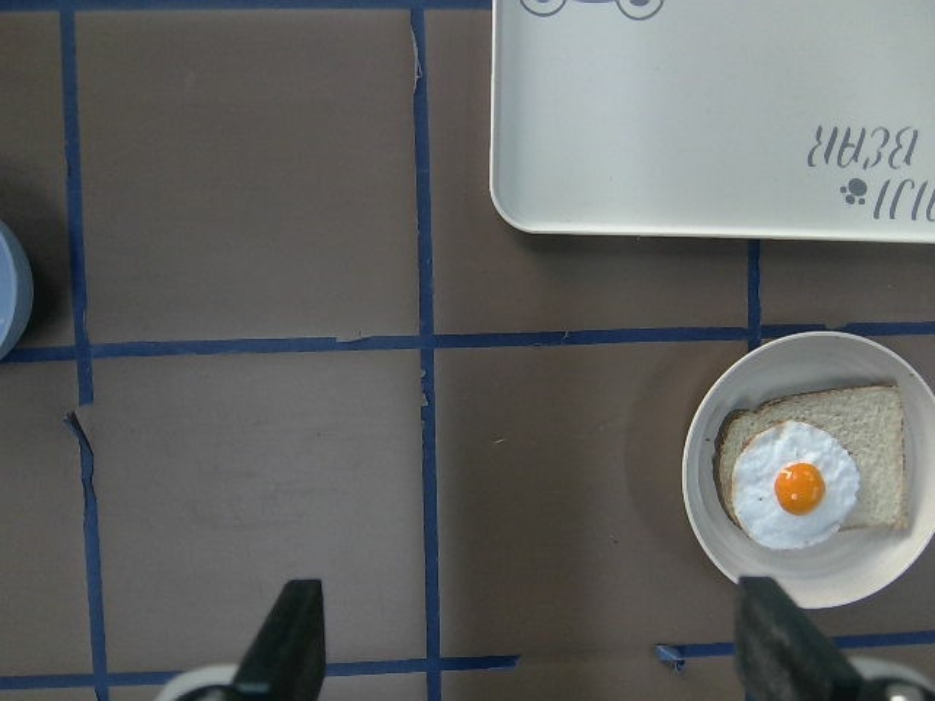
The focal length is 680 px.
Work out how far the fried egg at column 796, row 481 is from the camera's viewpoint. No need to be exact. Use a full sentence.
In camera coordinates, the fried egg at column 796, row 481 has a depth of 47 cm.
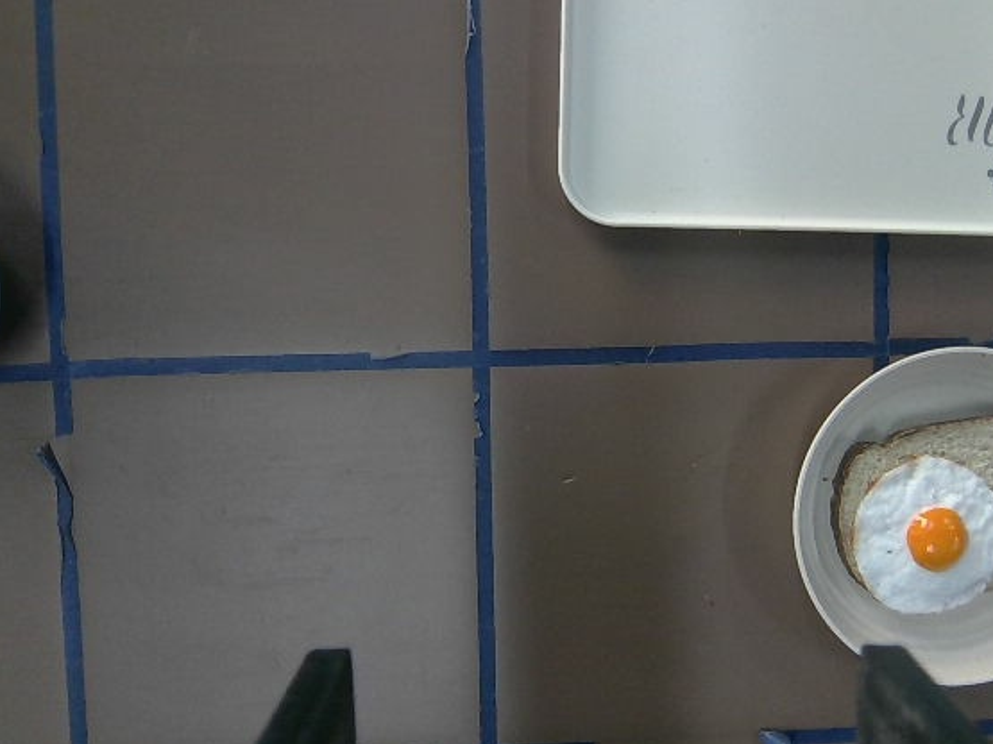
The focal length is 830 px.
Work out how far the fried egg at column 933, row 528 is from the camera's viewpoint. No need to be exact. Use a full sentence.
In camera coordinates, the fried egg at column 933, row 528 has a depth of 47 cm.
